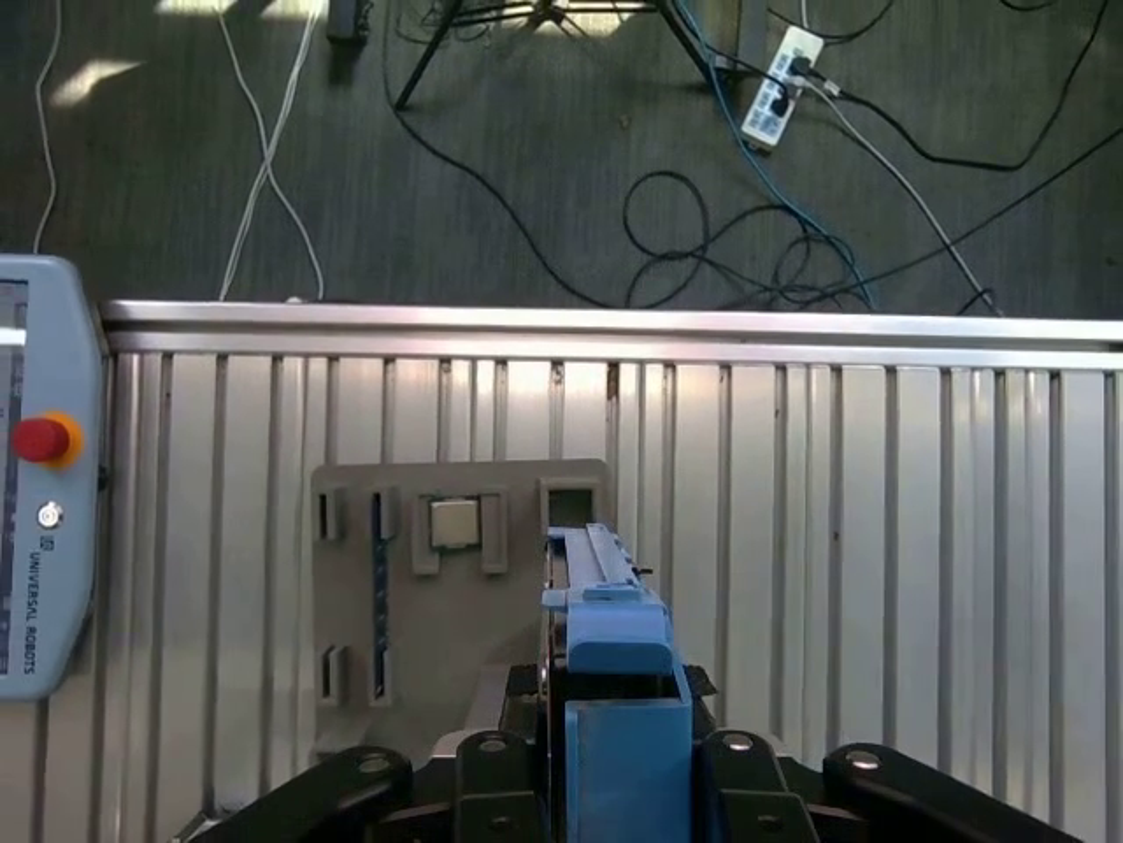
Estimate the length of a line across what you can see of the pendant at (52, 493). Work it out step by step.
Actual size ≈ 28.9 cm
Edge pixels: (52, 257), (52, 691)
Apparent size = 691 - 257 = 434 px
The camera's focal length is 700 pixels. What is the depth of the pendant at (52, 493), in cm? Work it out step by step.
Depth = focal length · actual size / apparent size = 700 · 28.9 / 434 = 46.6 cm
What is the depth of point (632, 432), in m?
0.50
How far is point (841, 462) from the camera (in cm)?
49.7
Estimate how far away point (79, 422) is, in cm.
45.8
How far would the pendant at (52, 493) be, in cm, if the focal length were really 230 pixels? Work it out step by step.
Depth = focal length · actual size / apparent size = 230 · 28.9 / 434 = 15.3 cm
